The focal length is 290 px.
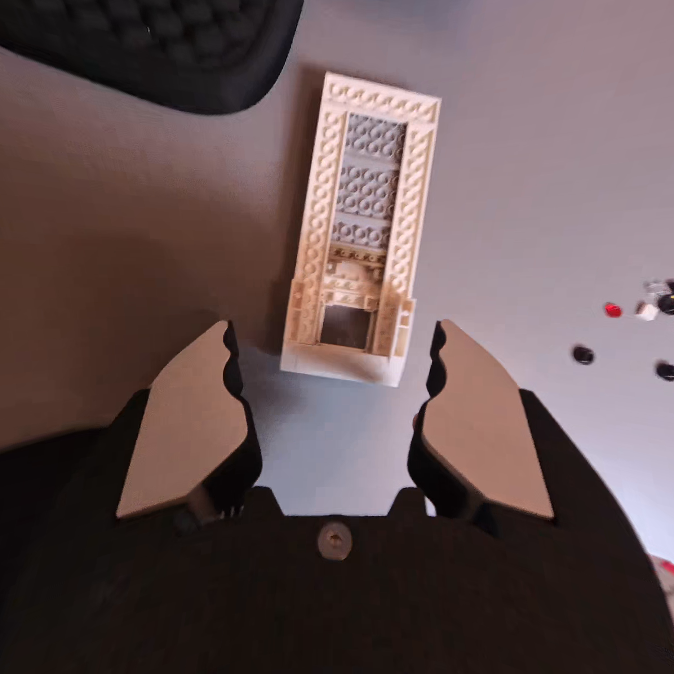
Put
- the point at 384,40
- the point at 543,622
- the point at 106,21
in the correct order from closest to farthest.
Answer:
the point at 543,622 < the point at 106,21 < the point at 384,40

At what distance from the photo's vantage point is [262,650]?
0.039 m

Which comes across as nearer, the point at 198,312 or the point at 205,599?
the point at 205,599

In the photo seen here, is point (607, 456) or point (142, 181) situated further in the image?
point (607, 456)

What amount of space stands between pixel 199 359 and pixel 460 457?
0.084 meters

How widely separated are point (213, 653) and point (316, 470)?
0.139 meters

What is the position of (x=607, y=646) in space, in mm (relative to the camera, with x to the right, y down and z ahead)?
(39, 44, 42)

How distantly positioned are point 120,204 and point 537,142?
0.818 feet

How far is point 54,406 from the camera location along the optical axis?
160 mm

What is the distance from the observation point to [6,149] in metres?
0.157

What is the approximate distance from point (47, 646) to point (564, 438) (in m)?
0.104

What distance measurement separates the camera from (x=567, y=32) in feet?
0.590

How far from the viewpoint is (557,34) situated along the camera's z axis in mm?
179

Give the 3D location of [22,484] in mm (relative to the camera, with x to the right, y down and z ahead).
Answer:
(-155, 72, 141)

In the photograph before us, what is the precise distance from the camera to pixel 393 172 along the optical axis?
6.43 inches

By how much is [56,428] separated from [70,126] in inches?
6.60

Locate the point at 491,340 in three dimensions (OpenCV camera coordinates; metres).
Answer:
(0.095, 0.002, 0.179)

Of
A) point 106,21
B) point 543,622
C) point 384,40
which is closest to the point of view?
point 543,622

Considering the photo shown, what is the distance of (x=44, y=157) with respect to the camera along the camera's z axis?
15.8 centimetres

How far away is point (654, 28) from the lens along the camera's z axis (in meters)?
0.184

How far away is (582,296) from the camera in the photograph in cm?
18.3

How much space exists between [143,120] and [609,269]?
0.956 ft

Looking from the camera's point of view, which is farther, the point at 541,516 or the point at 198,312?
the point at 198,312
